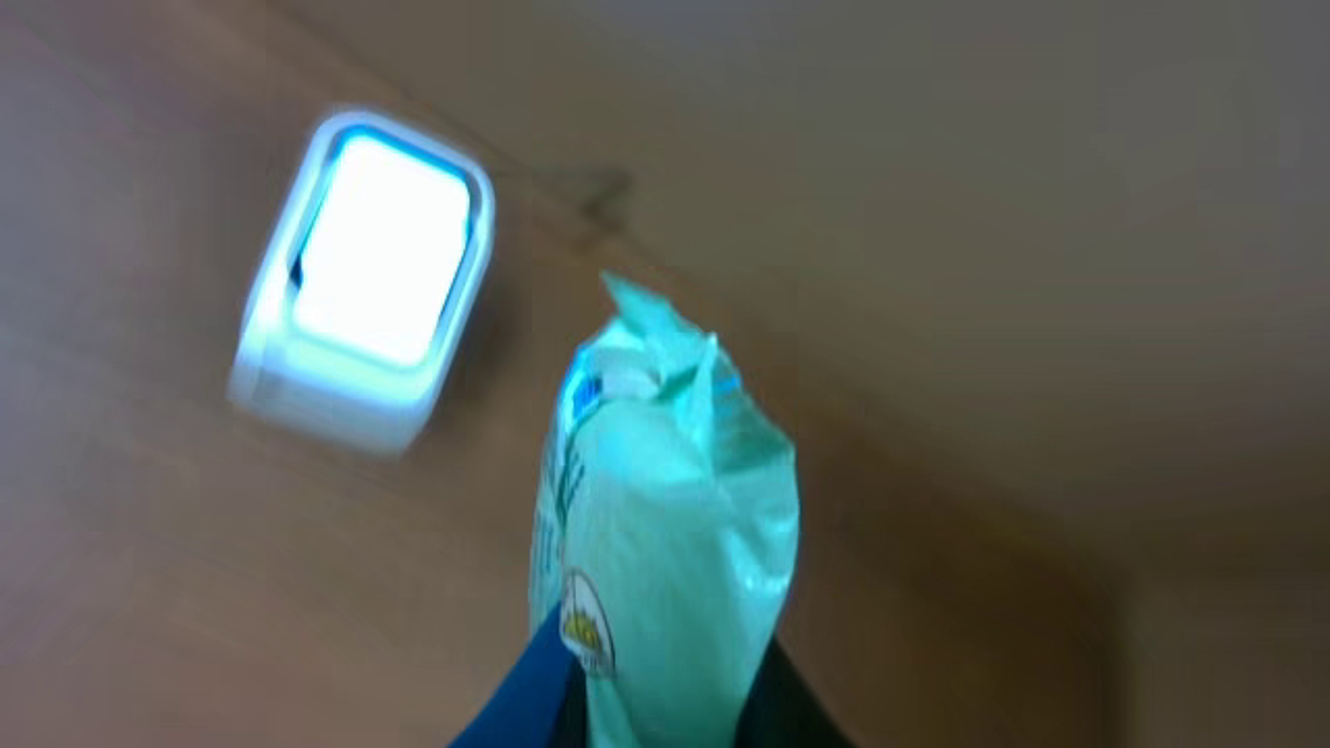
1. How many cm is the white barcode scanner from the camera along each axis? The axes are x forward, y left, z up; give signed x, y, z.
(31.2, 13.0, 5.3)
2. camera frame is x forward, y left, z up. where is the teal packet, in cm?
(6.9, -0.1, -1.3)
